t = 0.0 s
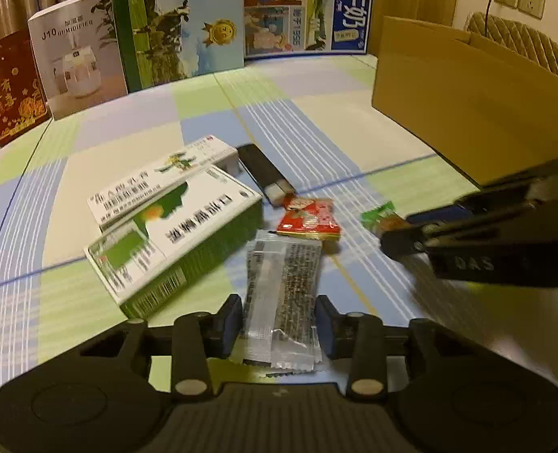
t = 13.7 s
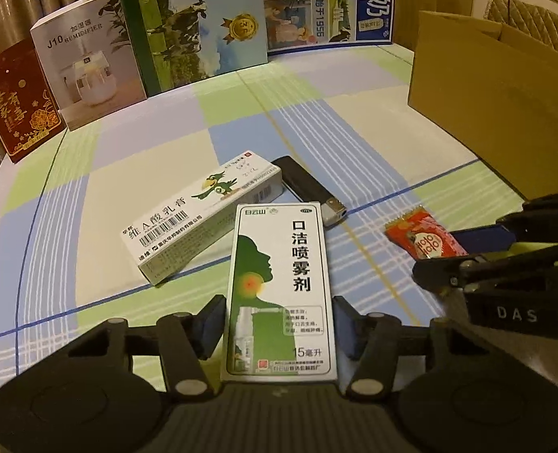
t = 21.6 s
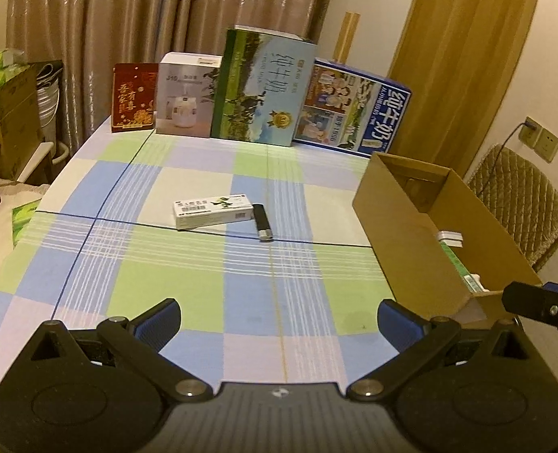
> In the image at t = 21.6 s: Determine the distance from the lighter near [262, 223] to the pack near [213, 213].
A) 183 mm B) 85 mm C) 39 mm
B
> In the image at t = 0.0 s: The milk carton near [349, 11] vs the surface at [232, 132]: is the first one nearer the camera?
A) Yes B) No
B
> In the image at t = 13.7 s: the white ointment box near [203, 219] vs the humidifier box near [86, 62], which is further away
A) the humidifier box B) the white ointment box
A
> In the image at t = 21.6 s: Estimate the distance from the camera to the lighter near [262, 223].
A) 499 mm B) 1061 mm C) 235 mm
A
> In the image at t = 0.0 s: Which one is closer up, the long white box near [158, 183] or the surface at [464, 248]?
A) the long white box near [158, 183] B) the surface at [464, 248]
B
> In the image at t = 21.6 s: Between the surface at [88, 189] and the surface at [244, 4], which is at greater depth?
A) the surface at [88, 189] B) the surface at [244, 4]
B
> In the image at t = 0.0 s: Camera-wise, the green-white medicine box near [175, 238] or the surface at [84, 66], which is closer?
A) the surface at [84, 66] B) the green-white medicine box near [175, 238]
B
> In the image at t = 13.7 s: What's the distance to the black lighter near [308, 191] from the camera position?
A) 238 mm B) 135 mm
A
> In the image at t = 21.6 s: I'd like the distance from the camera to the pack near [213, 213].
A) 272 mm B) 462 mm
B
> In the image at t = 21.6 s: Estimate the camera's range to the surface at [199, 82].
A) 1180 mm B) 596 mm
B
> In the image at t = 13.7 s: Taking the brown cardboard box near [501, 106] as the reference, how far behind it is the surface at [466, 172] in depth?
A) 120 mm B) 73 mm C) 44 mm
C
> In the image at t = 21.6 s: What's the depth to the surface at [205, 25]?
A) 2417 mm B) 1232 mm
B
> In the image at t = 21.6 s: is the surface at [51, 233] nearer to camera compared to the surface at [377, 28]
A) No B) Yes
B
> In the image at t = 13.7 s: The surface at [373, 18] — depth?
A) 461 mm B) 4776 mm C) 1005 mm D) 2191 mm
A
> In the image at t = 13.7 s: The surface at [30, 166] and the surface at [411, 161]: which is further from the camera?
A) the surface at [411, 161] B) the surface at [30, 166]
B
